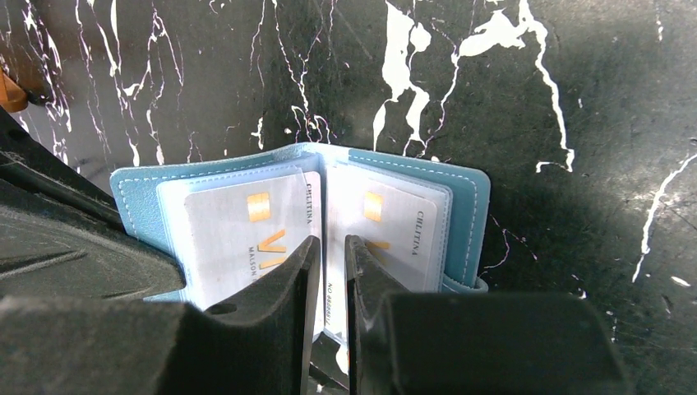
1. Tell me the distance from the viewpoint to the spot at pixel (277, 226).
approx. 15.0 centimeters
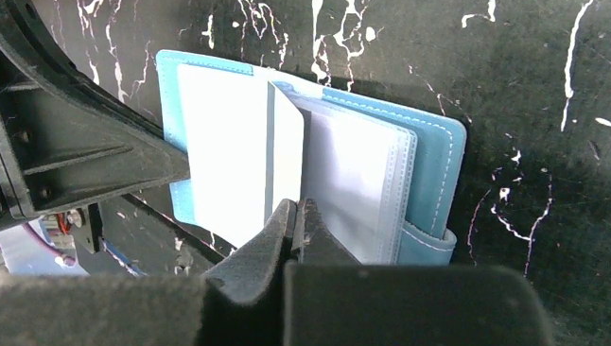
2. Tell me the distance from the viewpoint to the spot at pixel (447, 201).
approx. 14.7 centimeters
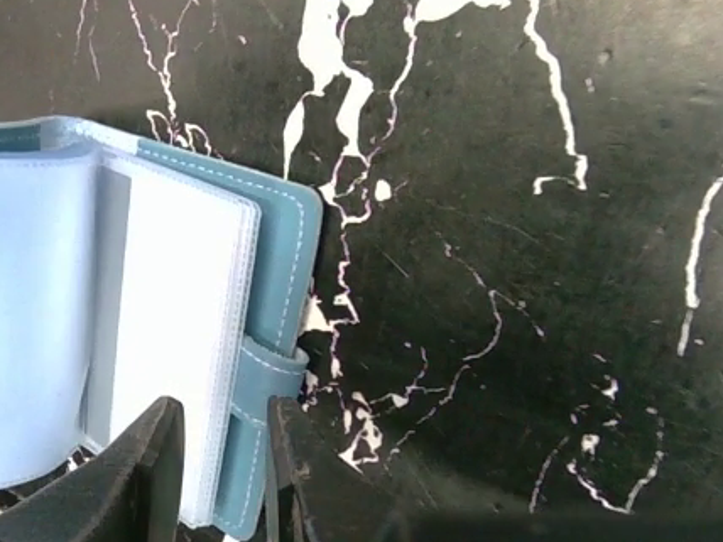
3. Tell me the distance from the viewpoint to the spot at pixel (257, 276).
approx. 18.7 centimeters
